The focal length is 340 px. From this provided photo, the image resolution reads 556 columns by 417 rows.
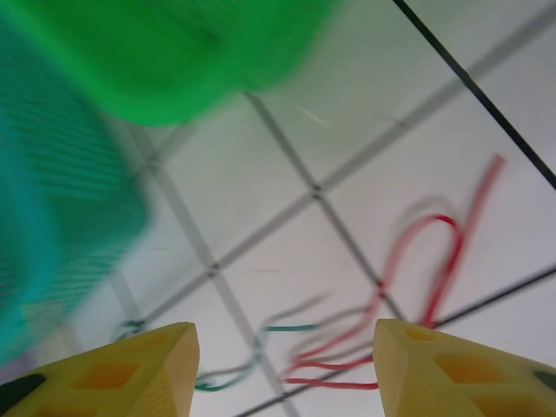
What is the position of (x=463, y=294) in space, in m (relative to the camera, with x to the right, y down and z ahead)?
(0.098, 0.043, 0.181)

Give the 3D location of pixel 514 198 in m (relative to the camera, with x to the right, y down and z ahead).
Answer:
(0.117, -0.007, 0.168)

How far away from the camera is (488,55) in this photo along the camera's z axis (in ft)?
0.56

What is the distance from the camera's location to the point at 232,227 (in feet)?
0.81

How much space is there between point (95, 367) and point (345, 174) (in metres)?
0.17

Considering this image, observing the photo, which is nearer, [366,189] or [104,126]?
[366,189]

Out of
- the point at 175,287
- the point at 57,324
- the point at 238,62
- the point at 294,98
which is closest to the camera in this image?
the point at 238,62

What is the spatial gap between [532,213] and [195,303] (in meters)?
0.22

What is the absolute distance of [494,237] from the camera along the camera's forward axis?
17.3 centimetres

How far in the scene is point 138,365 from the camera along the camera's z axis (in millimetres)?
68

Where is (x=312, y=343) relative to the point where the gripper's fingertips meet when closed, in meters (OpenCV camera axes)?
(0.020, 0.051, 0.129)

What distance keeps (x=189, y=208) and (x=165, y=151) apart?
0.05 metres

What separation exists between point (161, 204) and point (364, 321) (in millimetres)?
178

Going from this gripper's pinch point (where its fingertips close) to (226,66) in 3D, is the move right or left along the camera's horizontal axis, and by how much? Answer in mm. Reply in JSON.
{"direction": "left", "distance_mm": 21}

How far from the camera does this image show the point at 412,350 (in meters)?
0.07

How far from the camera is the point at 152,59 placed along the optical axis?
0.19 m

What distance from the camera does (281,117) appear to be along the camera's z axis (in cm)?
22.4

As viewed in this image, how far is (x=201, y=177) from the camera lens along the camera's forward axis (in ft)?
0.84

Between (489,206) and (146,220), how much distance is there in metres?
0.23

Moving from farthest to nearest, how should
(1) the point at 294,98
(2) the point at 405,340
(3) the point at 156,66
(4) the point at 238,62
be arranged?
(1) the point at 294,98 → (3) the point at 156,66 → (4) the point at 238,62 → (2) the point at 405,340

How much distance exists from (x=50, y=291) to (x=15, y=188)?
2.24 inches

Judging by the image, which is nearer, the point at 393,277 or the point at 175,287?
the point at 393,277

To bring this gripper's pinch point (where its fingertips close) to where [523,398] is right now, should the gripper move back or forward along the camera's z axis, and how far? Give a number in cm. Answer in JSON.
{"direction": "back", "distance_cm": 3.6}

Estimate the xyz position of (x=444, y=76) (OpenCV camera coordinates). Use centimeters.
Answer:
(8.8, -7.2, 18.0)

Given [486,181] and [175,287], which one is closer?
[486,181]

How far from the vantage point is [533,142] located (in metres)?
0.16

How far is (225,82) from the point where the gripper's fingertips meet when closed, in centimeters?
9.2
